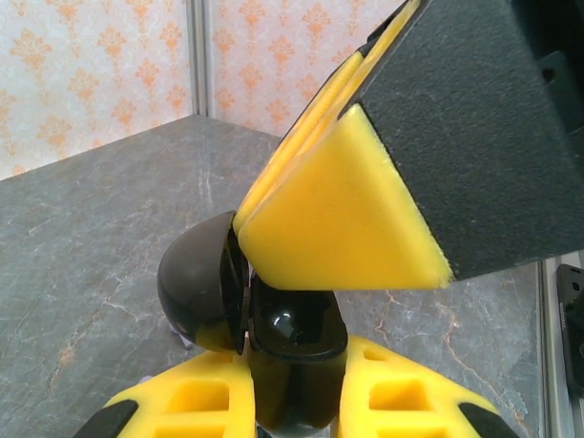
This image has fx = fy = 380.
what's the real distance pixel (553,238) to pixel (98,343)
0.351 m

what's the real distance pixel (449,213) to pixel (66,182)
0.607 m

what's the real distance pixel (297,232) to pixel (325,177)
0.013 m

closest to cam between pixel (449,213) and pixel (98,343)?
Pixel (449,213)

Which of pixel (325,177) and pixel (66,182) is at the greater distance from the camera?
Pixel (66,182)

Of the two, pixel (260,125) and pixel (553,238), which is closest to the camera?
Pixel (553,238)

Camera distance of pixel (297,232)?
0.070 m

